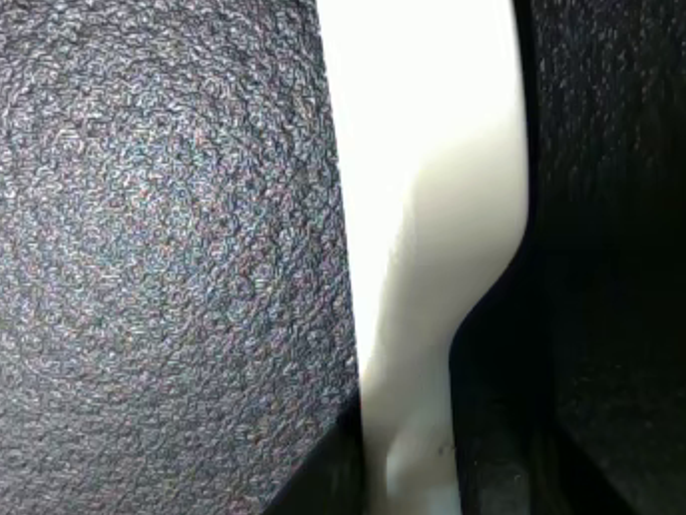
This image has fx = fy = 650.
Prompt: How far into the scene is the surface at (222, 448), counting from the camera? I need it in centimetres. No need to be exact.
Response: 10 cm

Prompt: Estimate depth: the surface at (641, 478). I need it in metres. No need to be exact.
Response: 0.09 m

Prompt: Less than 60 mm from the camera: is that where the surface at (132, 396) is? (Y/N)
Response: N

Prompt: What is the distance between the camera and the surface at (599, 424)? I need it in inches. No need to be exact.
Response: 3 in

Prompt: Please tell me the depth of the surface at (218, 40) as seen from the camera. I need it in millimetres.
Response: 77 mm

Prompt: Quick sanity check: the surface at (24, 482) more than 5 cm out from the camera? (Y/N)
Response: Y

